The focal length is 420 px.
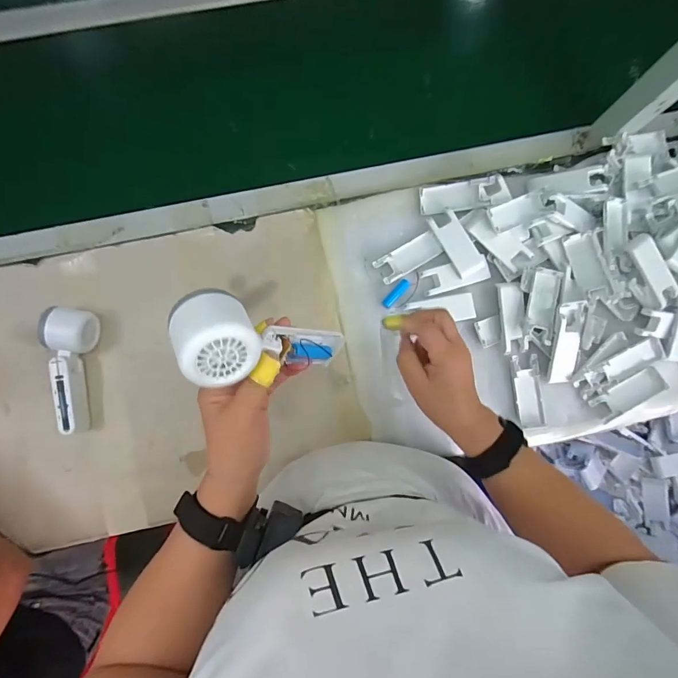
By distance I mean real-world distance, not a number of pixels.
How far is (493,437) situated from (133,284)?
518 millimetres

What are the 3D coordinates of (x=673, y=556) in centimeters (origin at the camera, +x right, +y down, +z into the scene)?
(61.8, 40.2, 76.9)

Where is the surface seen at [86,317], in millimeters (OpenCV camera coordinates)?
(-340, -30, 559)

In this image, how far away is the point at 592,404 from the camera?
59.7cm

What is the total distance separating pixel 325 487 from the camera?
0.425 metres

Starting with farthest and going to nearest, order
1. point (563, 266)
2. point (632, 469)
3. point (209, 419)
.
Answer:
point (632, 469) → point (563, 266) → point (209, 419)

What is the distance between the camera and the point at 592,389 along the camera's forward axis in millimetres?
601

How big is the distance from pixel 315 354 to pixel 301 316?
0.742 ft

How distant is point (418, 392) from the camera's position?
16.07 inches

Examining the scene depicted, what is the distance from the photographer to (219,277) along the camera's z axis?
60.8 centimetres

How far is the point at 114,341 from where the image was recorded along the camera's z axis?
0.596m

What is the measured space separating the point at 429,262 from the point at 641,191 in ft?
1.006

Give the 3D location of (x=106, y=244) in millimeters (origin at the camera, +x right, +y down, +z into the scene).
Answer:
(-335, -137, 599)

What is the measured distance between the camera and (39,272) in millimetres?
584

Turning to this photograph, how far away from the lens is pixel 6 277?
58.2 centimetres

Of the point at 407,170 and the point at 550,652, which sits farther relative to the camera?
the point at 407,170

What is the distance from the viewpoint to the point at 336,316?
0.612 m

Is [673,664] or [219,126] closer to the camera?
[673,664]

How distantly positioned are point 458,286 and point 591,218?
8.02 inches

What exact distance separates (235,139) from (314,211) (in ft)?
0.562

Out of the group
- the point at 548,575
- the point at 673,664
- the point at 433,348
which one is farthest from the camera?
the point at 433,348

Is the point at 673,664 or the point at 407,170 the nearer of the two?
the point at 673,664

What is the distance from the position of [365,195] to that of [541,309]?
0.993ft
